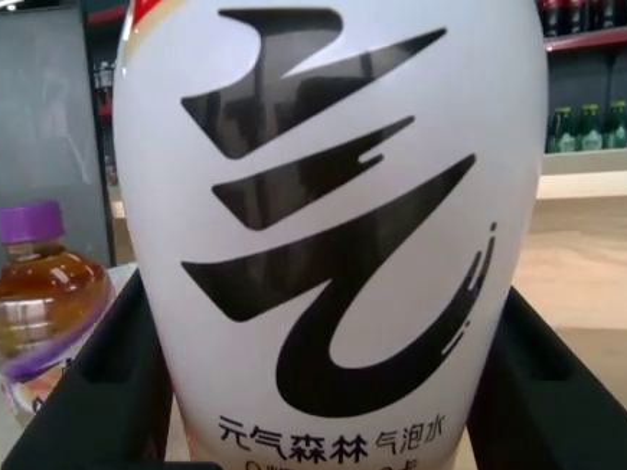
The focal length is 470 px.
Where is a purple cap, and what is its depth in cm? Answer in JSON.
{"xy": [29, 222], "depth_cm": 22.7}
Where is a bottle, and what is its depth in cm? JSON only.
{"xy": [45, 300], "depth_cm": 21.9}
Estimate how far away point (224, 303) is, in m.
0.068
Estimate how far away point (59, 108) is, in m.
0.501
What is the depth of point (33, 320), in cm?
21.6
